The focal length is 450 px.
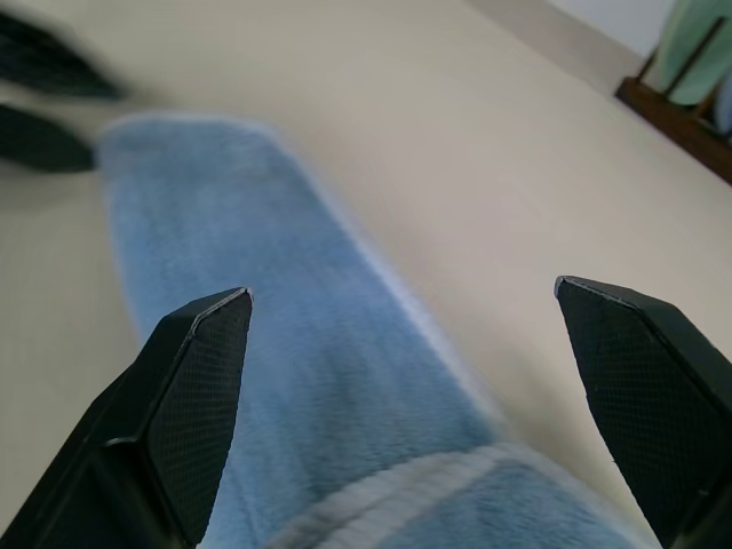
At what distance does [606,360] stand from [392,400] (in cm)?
9.4

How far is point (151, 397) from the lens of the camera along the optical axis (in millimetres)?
60

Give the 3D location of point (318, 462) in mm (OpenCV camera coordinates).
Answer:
(-13, 60, 144)

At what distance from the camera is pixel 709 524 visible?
61 millimetres

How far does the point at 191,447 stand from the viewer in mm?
68

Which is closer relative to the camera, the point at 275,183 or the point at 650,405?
the point at 650,405

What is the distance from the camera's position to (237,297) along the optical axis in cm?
9.4

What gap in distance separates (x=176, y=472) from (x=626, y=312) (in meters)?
0.075

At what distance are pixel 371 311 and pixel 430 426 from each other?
0.054m

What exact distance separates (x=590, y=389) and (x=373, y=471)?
80 mm

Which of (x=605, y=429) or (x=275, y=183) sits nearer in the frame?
(x=605, y=429)

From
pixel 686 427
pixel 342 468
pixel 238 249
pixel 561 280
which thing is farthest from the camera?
pixel 238 249

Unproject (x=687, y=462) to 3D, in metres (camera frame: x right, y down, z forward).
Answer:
(0.046, 0.026, 0.062)

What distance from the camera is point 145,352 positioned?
6.7 cm

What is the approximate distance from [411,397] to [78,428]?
126 millimetres

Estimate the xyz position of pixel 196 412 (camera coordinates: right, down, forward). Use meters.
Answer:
(-0.025, 0.021, 0.070)

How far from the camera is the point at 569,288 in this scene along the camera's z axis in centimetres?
9.8

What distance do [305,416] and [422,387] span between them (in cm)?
4.6

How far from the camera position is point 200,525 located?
0.069 m

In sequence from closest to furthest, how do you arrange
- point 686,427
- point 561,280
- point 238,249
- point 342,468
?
point 686,427, point 561,280, point 342,468, point 238,249

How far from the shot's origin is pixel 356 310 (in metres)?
0.191

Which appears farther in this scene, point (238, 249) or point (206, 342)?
point (238, 249)

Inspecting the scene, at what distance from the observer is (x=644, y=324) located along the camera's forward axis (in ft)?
0.235
